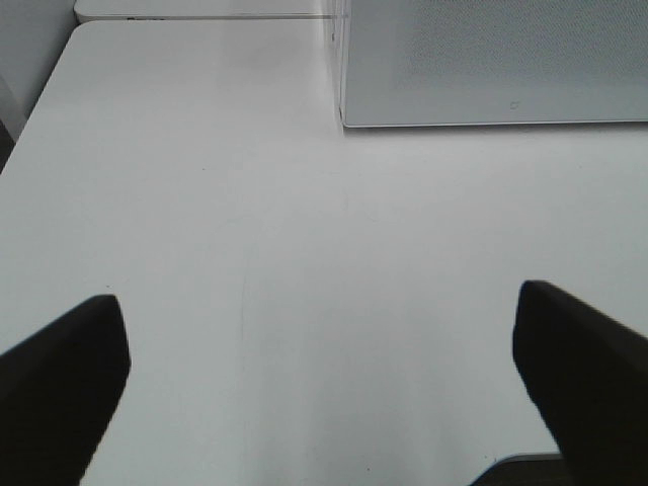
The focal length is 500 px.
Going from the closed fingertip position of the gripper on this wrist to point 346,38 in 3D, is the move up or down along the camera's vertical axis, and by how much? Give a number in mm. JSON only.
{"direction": "up", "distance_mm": 199}

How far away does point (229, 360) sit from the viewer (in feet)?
1.221

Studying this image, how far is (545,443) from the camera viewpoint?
0.338 m

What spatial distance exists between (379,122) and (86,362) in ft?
1.488

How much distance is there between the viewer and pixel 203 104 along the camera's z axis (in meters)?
0.575

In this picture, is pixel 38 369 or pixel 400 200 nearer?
pixel 38 369

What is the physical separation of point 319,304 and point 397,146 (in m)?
0.209

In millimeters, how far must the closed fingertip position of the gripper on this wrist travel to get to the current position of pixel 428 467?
253

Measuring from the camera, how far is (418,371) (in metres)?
0.369

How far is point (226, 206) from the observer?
47.4cm

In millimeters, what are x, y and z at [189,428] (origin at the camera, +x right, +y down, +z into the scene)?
(-89, 140, 340)

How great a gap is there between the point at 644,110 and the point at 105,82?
60.4 cm

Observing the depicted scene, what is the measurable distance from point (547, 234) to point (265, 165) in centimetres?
27.6

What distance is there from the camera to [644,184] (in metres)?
0.493

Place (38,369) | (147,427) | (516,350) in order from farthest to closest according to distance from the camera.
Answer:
(147,427)
(516,350)
(38,369)

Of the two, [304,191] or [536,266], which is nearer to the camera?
[536,266]

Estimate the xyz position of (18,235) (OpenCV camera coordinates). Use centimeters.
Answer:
(-26.9, 1.3, 44.8)

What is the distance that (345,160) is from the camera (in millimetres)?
516

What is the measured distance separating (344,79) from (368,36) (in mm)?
59

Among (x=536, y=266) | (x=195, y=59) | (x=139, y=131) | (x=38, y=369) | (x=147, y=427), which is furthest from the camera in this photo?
(x=195, y=59)

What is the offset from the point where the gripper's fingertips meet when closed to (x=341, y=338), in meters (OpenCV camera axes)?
(0.015, 0.059, 0.265)

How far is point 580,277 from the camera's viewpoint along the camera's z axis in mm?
422

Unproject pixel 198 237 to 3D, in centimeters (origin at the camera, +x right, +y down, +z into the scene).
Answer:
(-11.0, 1.5, 44.9)

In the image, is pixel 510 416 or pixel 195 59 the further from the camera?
pixel 195 59

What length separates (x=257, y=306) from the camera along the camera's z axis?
1.322 ft

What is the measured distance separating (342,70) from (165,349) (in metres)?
0.310

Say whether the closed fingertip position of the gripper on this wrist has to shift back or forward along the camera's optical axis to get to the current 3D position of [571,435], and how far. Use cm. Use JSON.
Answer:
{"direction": "back", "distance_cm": 1.8}
